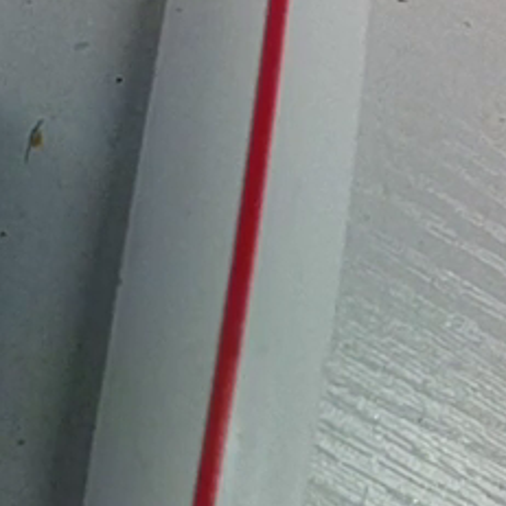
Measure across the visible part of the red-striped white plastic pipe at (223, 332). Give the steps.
Real size: about 2.7 cm
Edge pixels: (114, 315), (326, 349)
Size in the image = sqrt((326 - 114)^2 + (349 - 315)^2) = 215 px
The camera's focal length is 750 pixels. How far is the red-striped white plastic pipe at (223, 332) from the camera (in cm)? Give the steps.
Distance from the camera = focal length * real size / size in the image = 750 * 2.7 / 215 = 9.4 cm
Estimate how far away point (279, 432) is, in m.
0.090
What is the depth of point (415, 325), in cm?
9.6
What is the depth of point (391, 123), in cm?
9.7
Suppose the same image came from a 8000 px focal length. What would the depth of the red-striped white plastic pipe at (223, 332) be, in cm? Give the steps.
Distance from the camera = focal length * real size / size in the image = 8000 * 2.7 / 215 = 100.5 cm
